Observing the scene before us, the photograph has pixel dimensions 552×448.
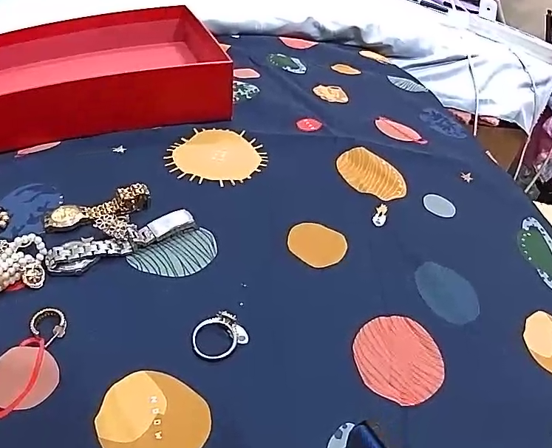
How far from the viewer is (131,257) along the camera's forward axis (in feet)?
0.77

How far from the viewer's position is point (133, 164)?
0.30 meters

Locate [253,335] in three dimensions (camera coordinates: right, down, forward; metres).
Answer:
(-0.010, 0.050, 0.204)

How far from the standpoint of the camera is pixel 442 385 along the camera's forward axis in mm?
194

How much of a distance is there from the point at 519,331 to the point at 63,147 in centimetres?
32.7

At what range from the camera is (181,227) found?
25.0cm

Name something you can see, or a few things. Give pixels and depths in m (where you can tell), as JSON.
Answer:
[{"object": "navy cloth", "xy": [308, 396], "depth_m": 0.182}, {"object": "gold watch", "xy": [95, 211], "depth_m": 0.261}, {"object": "small hoop ring", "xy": [49, 323]}, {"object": "silver ring", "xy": [219, 334]}, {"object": "red box", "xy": [80, 83], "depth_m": 0.299}, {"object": "silver watch", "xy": [118, 246], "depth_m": 0.237}]

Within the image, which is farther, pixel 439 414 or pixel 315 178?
pixel 315 178

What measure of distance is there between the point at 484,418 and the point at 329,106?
294mm

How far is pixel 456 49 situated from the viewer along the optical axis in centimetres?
62.0

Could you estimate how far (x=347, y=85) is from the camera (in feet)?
1.49

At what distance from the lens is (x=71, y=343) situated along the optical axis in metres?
0.19

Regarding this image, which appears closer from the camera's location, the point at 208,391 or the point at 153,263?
the point at 208,391

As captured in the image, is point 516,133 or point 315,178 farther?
point 516,133

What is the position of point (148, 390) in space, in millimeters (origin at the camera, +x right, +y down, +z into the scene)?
(-51, 69, 175)

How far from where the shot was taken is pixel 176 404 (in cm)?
17.2

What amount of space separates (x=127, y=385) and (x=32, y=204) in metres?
0.15

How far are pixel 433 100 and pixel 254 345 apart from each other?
0.38 m
